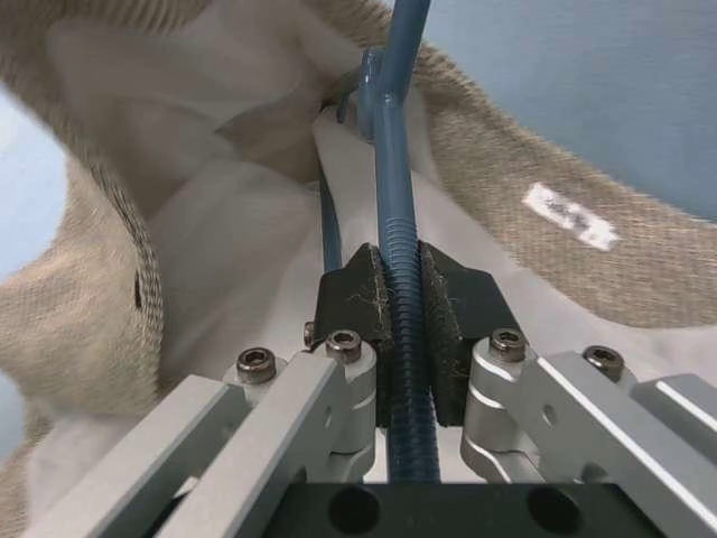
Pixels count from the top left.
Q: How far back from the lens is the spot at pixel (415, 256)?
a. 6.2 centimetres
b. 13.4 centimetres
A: b
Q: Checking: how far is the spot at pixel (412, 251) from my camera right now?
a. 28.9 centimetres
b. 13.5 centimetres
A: b
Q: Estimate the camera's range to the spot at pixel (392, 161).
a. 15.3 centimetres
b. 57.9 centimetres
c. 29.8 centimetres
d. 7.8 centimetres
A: a
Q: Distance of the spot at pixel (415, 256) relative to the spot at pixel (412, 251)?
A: 0.2 centimetres.
